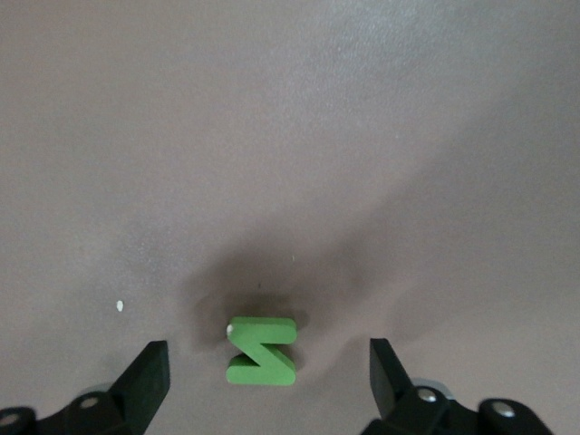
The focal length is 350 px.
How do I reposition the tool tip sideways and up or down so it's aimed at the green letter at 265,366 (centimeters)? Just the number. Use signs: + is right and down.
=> -0.2, 0.8
